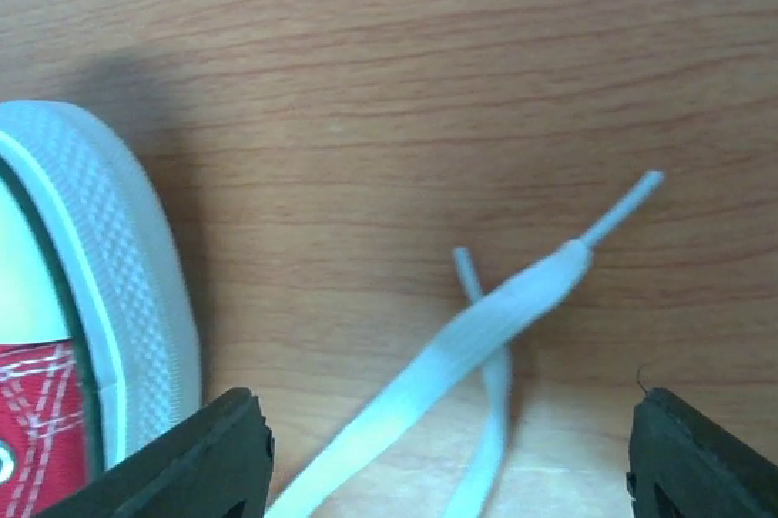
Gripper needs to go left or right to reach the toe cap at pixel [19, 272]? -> Looks like left.
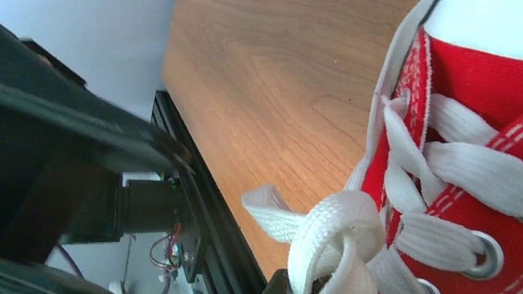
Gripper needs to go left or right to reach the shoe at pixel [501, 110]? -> Looks like right.
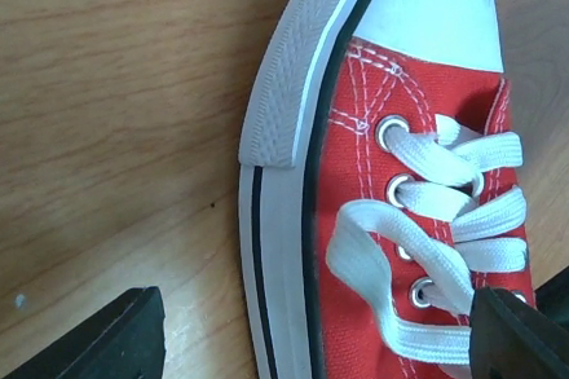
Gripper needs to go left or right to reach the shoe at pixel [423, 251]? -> Looks like right.
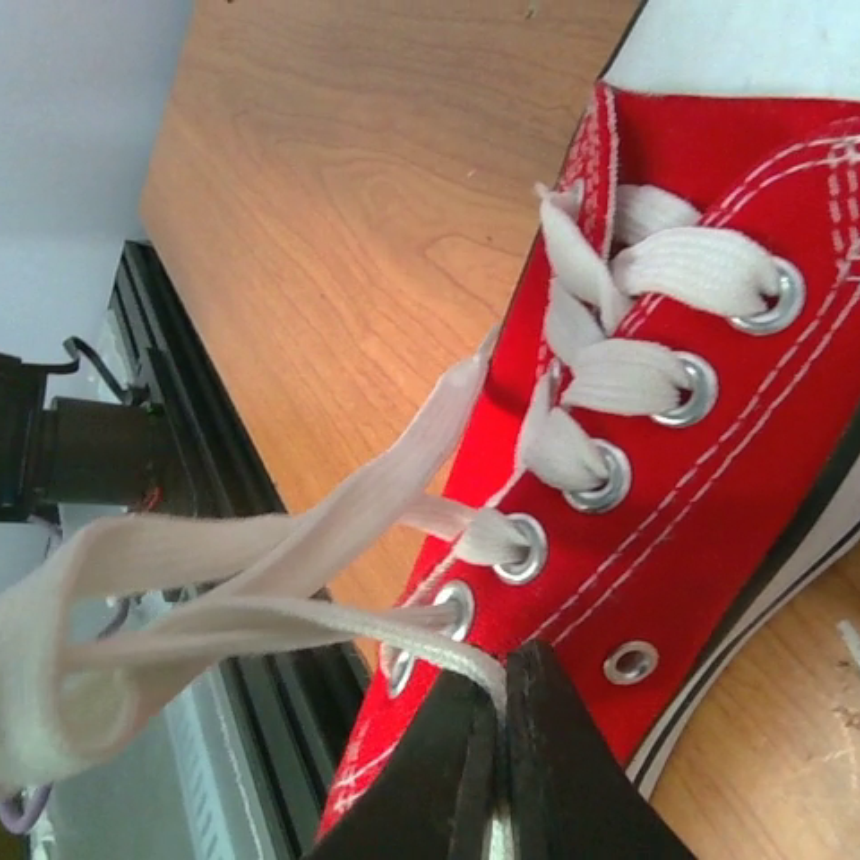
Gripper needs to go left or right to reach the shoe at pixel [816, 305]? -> Looks like right.
